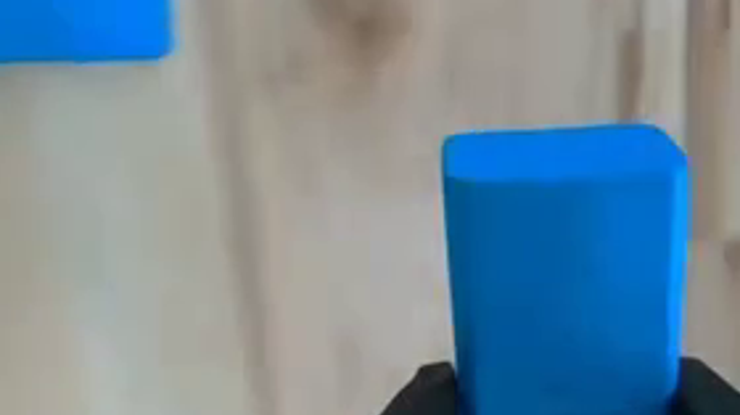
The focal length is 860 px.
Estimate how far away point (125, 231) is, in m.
0.185
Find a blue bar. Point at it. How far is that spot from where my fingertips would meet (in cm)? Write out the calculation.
Where the fingertips would meet: pixel (553, 398), depth: about 10.9 cm
Blue bar: pixel (564, 196), depth: about 8.4 cm
Forward = object depth - fingertip depth = 8.4 - 10.9 = -2.5 cm
Right of the fingertips: about -0.1 cm
Down from the fingertips: about -2.4 cm
Straight-line distance = sqrt(forward^2 + right^2 + down^2) = sqrt((-2.5)^2 + (-0.1)^2 + (-2.4)^2) = 3.5 cm
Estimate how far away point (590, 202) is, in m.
0.084
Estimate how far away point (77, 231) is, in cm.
18.5
